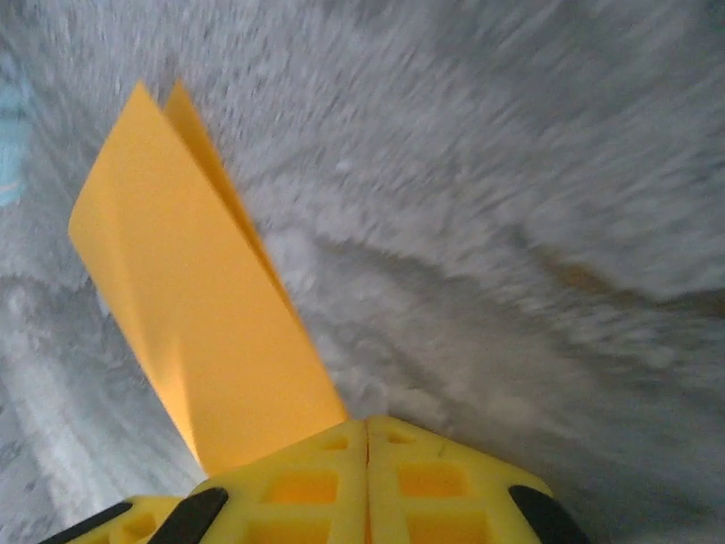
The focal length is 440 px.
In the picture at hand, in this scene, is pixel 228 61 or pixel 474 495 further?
pixel 228 61

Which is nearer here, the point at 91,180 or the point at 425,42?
the point at 425,42

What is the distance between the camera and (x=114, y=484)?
295 millimetres

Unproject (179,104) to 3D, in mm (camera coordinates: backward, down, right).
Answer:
(-109, -42, -46)

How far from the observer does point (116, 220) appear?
0.490ft

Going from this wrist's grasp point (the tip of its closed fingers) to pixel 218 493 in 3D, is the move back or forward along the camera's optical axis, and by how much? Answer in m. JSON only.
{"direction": "back", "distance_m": 0.031}

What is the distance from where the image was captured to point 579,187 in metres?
0.055

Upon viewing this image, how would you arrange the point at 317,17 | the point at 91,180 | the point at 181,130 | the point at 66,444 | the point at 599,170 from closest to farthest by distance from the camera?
the point at 599,170
the point at 317,17
the point at 181,130
the point at 91,180
the point at 66,444

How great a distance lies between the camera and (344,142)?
7.8cm

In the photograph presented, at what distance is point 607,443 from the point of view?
0.062m

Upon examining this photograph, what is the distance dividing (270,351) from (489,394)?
0.060m

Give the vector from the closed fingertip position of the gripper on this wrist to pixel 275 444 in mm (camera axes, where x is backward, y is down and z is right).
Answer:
(-32, 13, -26)

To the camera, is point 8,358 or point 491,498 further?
point 8,358

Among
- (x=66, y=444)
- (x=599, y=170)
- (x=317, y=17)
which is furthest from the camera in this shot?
(x=66, y=444)

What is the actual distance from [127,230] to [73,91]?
0.174 ft

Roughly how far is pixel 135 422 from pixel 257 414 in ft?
0.415

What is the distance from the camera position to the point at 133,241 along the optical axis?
146mm

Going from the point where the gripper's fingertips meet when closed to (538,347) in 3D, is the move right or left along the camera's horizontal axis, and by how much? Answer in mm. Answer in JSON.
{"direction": "right", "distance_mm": 25}

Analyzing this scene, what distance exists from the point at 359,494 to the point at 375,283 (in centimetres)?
3.6

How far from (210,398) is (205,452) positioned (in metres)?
0.030

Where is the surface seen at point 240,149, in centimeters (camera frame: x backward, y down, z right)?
(-9.8, -2.7, -2.7)

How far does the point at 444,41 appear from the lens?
0.200 feet

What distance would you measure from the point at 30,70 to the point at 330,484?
0.640 ft

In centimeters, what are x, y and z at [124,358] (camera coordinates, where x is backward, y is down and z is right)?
(-20.0, 3.9, -10.9)

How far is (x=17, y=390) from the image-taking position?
1.616 feet

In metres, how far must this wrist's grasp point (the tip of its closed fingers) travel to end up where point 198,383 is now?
0.077

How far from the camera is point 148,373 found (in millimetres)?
172
